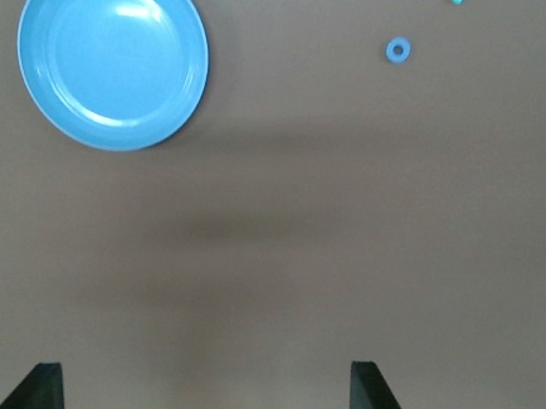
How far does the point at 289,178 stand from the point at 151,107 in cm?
17.5

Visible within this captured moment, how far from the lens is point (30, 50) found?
484mm

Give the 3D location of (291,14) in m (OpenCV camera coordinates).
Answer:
(0.019, -0.198, 0.503)

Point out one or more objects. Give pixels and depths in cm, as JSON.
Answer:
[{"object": "blue plate", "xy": [111, 49], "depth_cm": 50.1}]

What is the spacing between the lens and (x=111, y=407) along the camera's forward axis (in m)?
0.669

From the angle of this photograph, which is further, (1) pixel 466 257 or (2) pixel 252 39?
(1) pixel 466 257

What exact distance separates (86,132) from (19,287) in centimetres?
23.2

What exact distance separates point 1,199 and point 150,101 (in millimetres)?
220

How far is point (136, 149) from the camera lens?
0.523 m

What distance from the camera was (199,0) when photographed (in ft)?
1.618

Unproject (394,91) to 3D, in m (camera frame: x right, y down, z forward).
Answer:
(0.131, -0.123, 0.536)

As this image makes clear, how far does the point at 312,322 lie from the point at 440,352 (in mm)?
175

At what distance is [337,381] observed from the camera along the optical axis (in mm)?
667

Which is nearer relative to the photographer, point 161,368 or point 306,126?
point 306,126

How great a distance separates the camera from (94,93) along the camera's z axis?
515 mm

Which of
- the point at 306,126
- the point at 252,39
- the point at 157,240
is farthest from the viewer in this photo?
the point at 157,240

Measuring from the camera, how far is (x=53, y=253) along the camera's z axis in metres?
0.584

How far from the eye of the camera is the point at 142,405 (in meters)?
0.670
